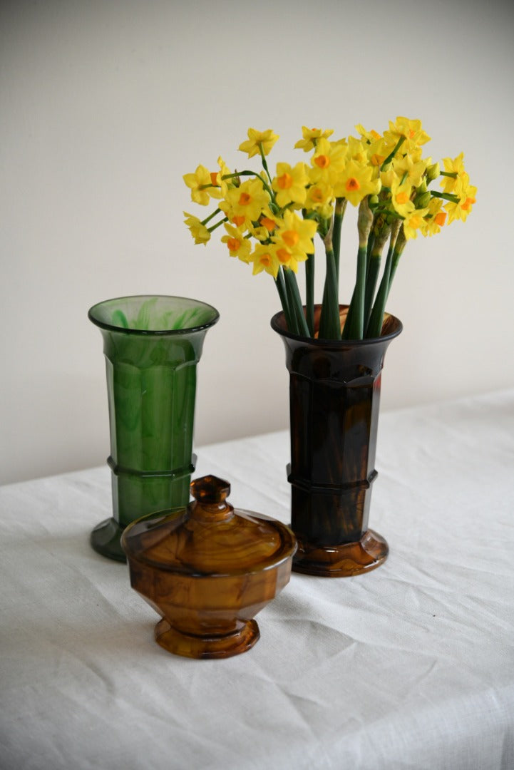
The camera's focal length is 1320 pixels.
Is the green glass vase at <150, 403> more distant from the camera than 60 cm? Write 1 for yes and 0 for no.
1
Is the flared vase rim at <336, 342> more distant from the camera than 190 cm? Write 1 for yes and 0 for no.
0
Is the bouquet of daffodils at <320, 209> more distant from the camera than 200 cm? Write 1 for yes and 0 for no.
0
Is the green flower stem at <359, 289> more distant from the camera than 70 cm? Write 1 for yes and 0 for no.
1
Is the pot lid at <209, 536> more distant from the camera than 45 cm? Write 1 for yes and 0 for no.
1
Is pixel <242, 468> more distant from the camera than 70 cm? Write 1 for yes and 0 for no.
1
